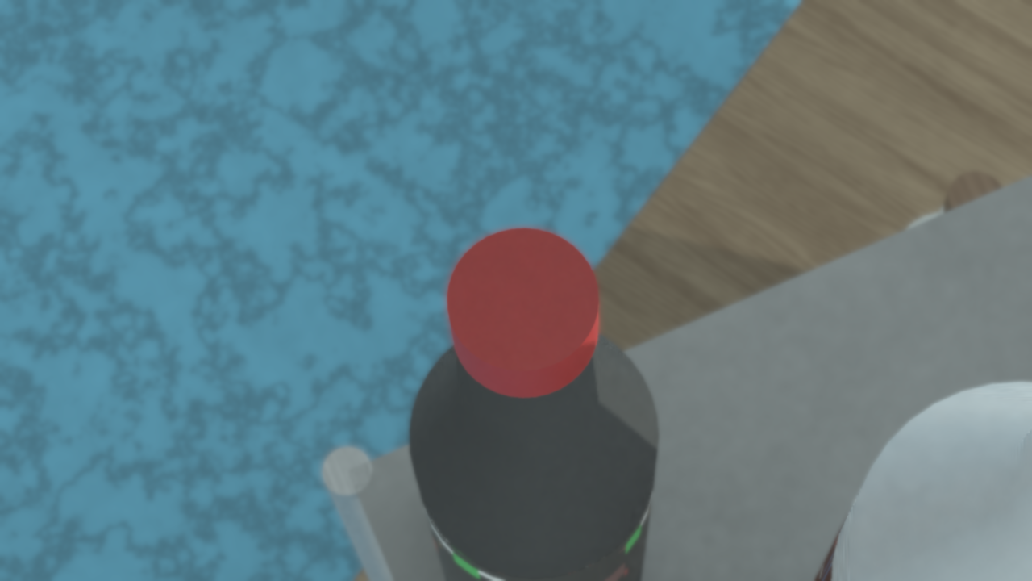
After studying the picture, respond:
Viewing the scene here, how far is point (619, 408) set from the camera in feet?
1.481

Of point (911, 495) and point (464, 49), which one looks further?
point (464, 49)

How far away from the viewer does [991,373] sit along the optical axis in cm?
62.4

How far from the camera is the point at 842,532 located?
44.7cm

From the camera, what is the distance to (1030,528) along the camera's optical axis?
36.0 centimetres

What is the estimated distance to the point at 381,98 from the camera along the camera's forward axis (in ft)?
7.702

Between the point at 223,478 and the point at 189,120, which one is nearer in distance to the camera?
the point at 223,478

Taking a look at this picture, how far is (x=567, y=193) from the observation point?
2298 millimetres

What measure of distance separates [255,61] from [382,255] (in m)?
0.293

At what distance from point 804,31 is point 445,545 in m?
0.915

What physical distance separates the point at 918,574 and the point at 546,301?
9.1 centimetres

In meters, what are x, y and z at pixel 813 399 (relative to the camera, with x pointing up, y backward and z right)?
(-0.034, -0.623, 0.093)

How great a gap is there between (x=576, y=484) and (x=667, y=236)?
868mm

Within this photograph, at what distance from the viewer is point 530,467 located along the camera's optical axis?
44.0 centimetres

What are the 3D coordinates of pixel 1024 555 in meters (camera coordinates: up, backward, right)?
(-0.049, -0.367, 0.093)

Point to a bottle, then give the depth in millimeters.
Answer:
[533, 424], 419 millimeters

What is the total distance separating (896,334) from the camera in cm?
63.0
